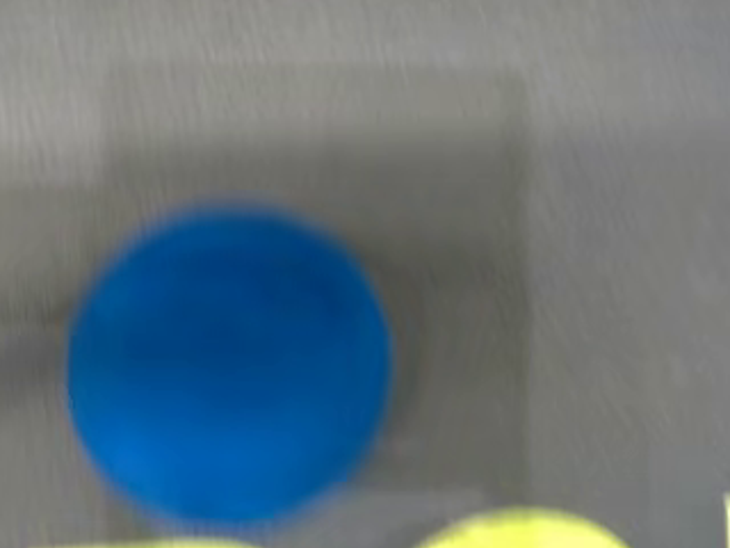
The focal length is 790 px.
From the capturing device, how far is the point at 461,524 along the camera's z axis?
11.0cm

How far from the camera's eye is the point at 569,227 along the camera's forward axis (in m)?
0.112

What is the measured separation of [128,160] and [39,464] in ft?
0.139

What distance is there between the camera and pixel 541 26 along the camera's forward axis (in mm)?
115

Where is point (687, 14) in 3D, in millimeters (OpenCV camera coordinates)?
(46, -37, 118)

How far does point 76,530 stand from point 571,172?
0.084 m

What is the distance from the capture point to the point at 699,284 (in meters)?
0.116

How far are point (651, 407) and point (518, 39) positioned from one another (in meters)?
0.056

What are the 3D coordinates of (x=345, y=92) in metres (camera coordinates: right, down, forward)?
(-0.003, -0.025, 0.111)

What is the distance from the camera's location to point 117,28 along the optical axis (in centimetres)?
10.6

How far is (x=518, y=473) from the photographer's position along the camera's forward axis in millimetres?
111

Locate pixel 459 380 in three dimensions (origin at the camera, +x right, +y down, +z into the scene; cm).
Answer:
(1.3, 1.5, 11.1)

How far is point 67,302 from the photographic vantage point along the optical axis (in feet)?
0.345

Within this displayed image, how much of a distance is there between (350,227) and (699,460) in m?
0.060

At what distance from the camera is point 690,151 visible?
0.117 meters

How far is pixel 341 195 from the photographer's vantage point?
110 millimetres

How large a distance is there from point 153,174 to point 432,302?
0.042m

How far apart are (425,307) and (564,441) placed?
2.7cm
